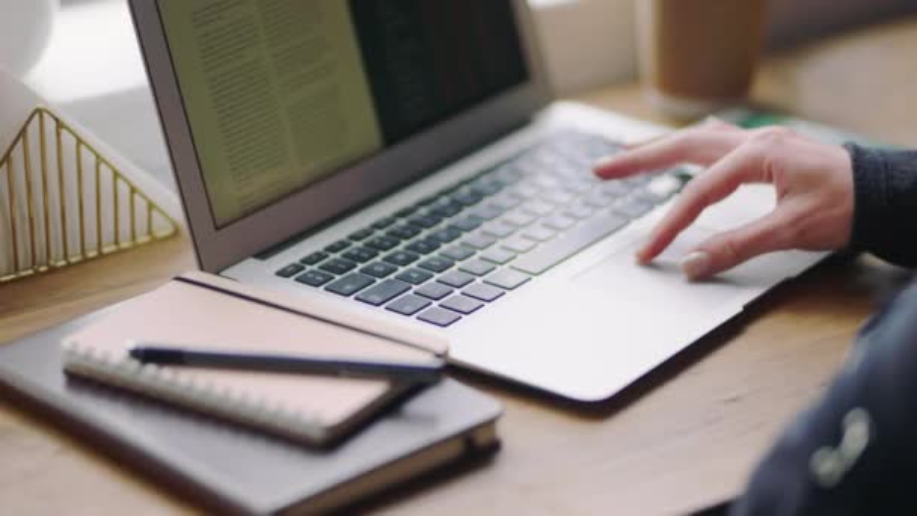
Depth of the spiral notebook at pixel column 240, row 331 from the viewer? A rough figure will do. ~31 inches
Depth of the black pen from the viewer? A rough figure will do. ~30 inches
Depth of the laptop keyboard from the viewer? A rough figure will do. ~36 inches
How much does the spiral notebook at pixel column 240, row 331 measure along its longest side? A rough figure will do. ~6 inches
